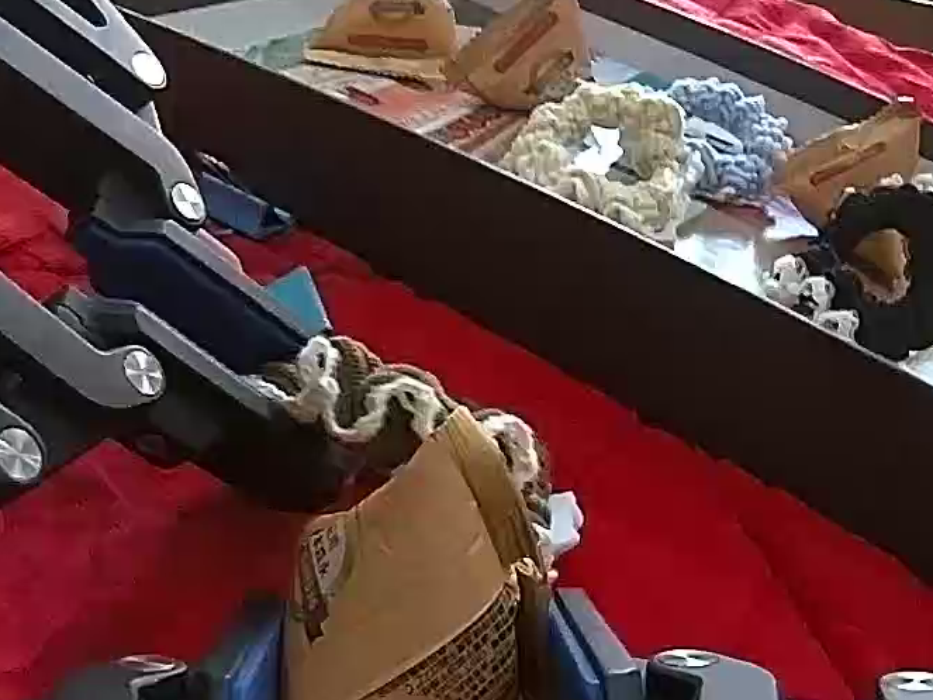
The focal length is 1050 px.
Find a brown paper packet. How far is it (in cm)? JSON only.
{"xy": [413, 614], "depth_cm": 12.5}
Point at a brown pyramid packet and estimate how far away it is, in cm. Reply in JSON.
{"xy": [531, 55], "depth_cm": 37.2}
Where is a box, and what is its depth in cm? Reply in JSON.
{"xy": [929, 455], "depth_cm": 20.8}
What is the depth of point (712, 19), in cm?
57.6
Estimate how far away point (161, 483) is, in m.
0.203
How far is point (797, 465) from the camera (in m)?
0.230
